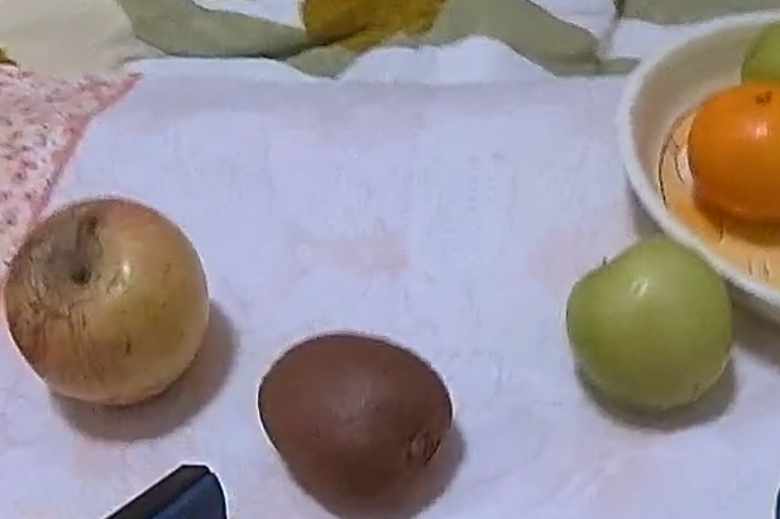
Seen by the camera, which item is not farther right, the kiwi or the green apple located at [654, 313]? the kiwi
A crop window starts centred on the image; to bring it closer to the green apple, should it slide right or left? right
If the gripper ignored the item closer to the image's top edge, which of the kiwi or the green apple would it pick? the kiwi
